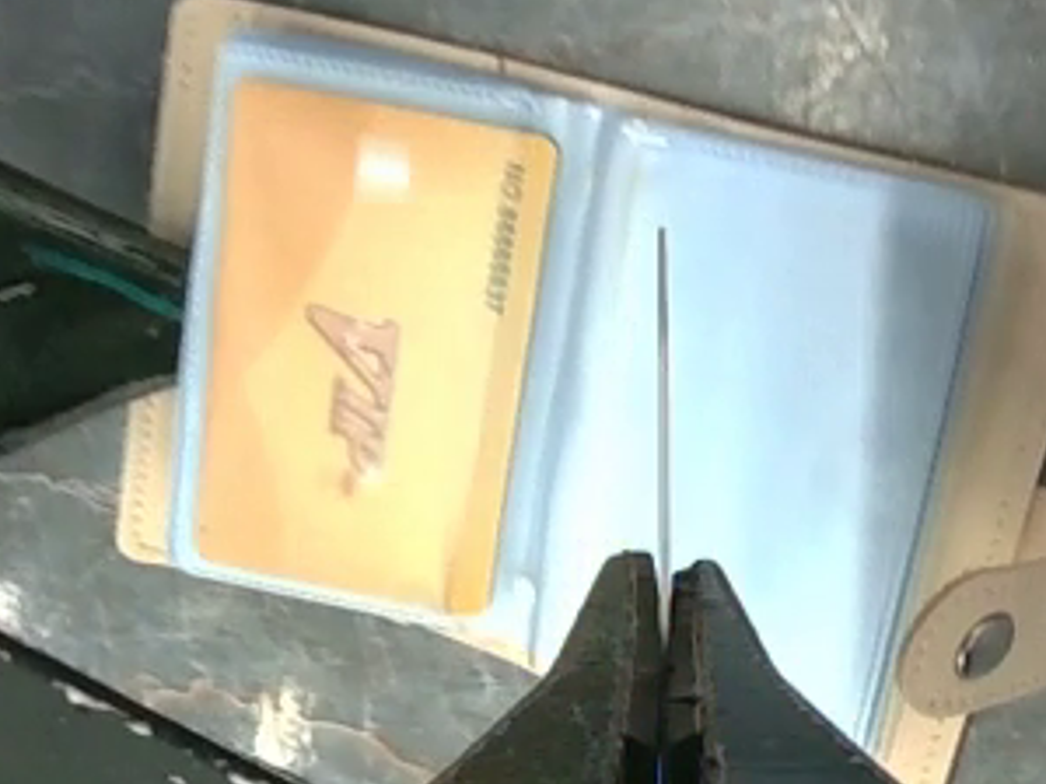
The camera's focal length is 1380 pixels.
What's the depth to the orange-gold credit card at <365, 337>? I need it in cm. Roughly 22.8 centimeters from the viewpoint.
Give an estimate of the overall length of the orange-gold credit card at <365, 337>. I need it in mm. 84 millimeters or so.
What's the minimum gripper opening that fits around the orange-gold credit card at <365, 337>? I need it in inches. My estimate is 2.1 inches.
